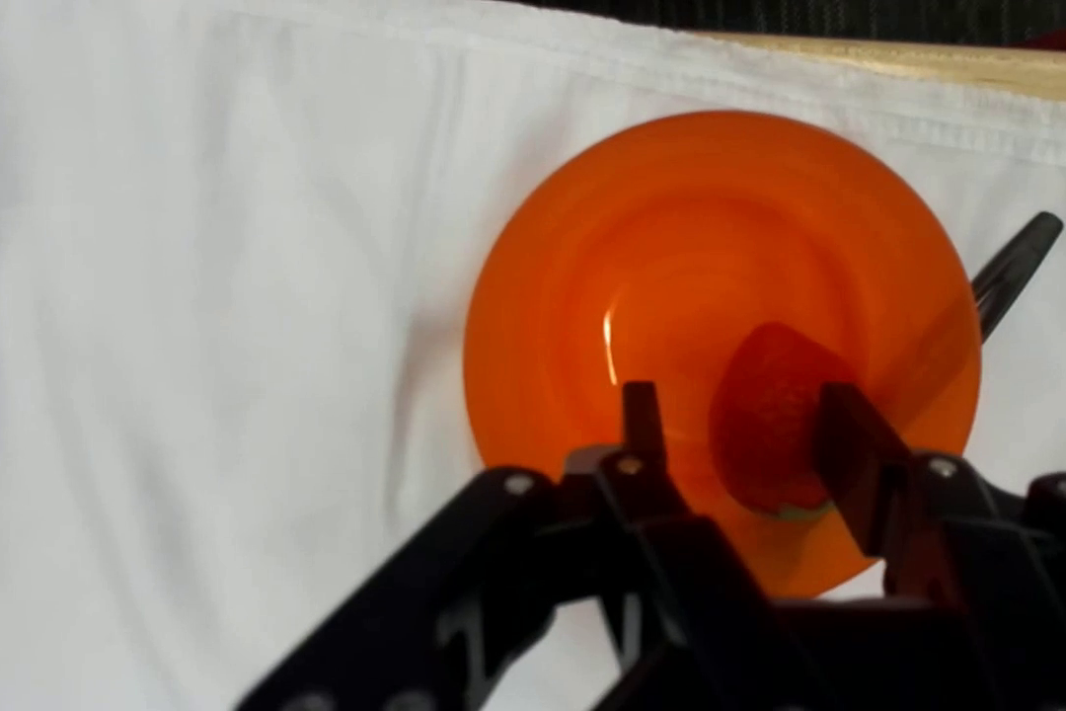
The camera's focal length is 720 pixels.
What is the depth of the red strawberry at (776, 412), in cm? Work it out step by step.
Real span: about 4.6 cm
Edges: (757, 512), (793, 329)
Apparent span = sqrt((793 - 757)^2 + (512 - 329)^2) = 187 px
Distance = focal length * real span / apparent span = 720 * 4.6 / 187 = 17.7 cm
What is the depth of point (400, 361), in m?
0.220
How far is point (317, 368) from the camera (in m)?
0.223
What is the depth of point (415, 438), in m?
0.224
